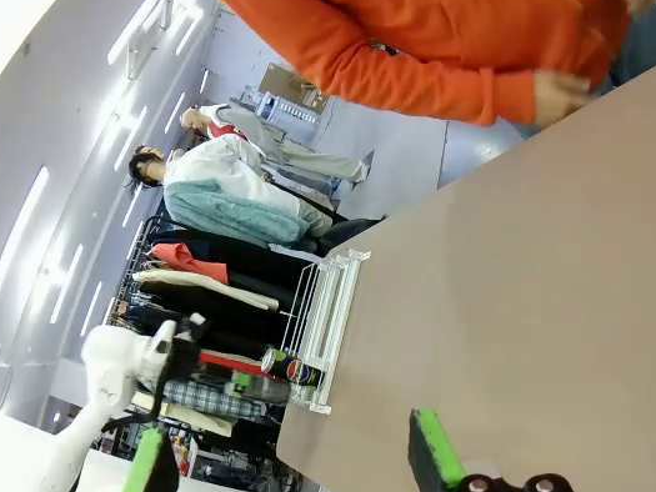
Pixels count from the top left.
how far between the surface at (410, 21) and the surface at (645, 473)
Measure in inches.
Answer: 22.0
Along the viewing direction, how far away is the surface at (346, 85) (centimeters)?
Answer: 60.1
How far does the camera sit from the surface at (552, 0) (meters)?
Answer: 0.463
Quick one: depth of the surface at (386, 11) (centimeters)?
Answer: 54.2
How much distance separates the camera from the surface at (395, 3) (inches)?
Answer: 20.8
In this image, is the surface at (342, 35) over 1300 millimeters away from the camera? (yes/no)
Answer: no
